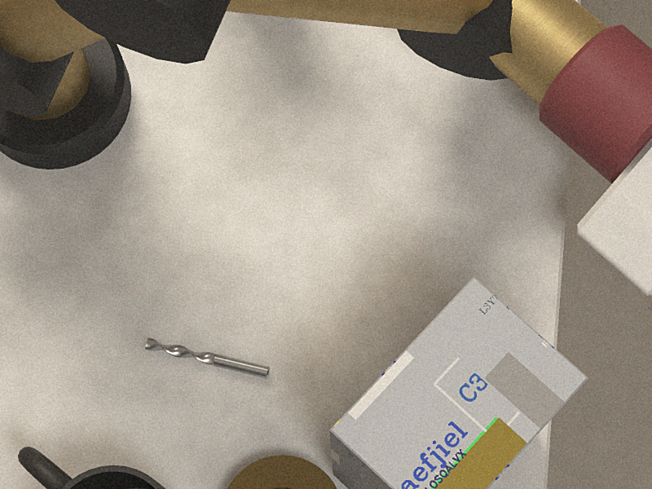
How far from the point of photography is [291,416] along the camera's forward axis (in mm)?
791

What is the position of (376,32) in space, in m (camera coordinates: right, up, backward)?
(0.030, 0.125, -0.851)

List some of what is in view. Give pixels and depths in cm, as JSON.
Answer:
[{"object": "box", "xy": [455, 402], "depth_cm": 61.7}]

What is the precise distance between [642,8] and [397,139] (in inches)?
37.06

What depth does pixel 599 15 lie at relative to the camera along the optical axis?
5.532 feet

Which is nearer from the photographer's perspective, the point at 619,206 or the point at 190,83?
the point at 619,206

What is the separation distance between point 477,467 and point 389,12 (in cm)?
21.4

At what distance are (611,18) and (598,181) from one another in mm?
202

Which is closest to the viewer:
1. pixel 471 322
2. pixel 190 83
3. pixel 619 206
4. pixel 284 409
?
pixel 471 322

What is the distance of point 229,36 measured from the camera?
851mm

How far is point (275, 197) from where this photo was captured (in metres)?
0.825

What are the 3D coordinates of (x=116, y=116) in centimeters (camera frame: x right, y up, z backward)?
(-11.9, 7.2, -81.3)

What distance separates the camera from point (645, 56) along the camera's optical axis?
72.0 centimetres

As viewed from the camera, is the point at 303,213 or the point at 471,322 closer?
the point at 471,322

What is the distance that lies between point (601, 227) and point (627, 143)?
45 mm

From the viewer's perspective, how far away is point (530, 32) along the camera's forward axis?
732 mm

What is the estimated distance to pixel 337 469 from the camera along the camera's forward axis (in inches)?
28.98

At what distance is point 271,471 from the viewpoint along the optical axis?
2.509 ft
